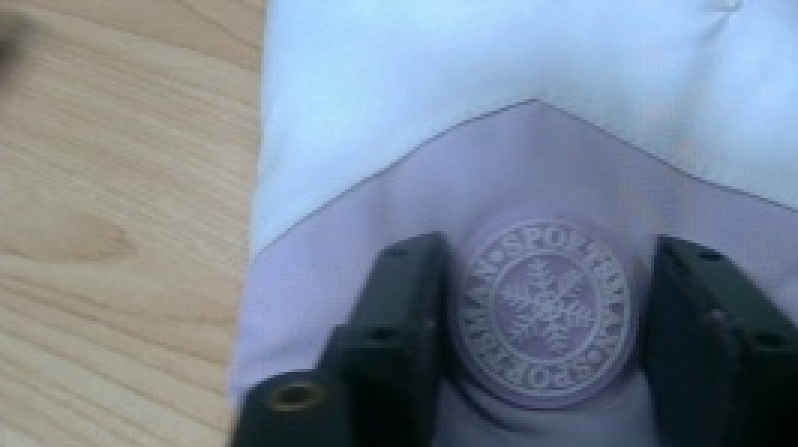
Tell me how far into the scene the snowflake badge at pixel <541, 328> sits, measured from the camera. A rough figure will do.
The depth is 4 in.
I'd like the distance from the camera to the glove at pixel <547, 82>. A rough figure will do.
The camera is 4 in from the glove at pixel <547, 82>.
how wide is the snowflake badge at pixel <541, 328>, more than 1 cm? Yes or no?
yes
